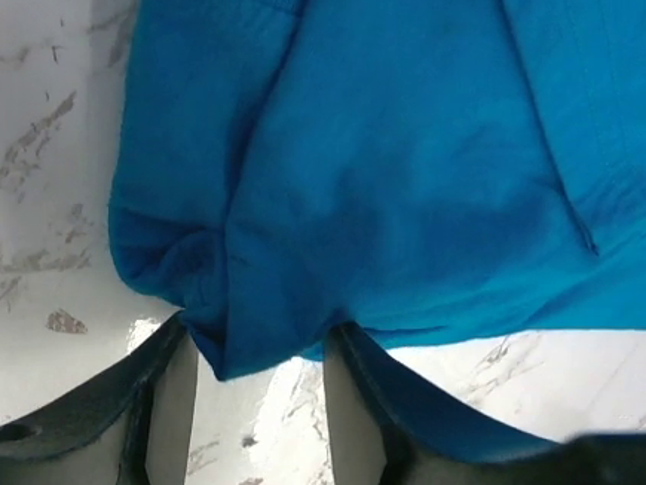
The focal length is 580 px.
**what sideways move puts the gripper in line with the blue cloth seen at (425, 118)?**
right: 4.1 cm

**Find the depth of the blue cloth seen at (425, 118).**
14.2 cm

